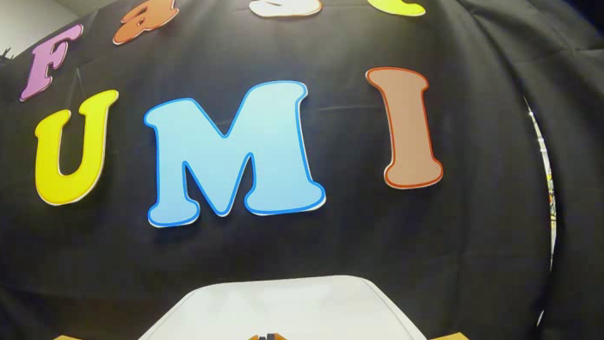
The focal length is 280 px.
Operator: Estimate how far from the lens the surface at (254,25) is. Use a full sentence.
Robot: The surface at (254,25) appears at a camera distance of 57.2 centimeters.
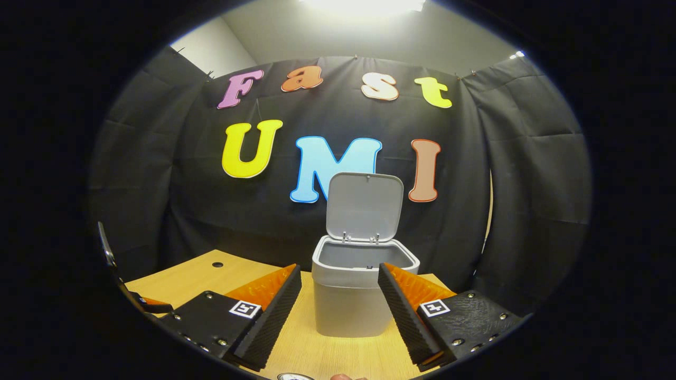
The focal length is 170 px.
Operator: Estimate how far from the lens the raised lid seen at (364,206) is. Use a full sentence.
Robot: The raised lid seen at (364,206) appears at a camera distance of 41.6 centimeters.
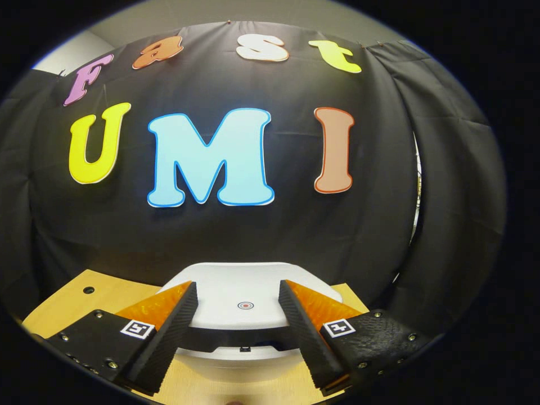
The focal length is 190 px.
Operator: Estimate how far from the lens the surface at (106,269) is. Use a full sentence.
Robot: The surface at (106,269) appears at a camera distance of 41.2 centimeters.
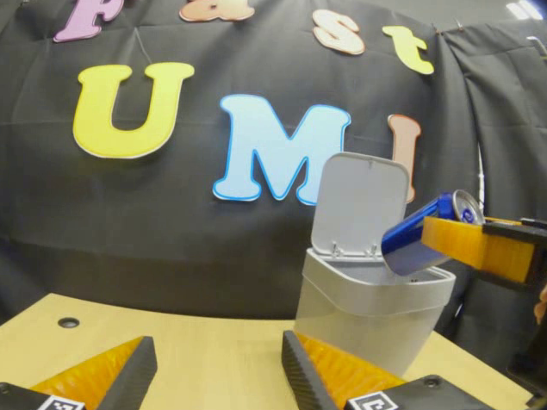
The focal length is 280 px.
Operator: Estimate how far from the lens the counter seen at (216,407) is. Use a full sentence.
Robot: The counter seen at (216,407) appears at a camera distance of 36.2 centimeters.
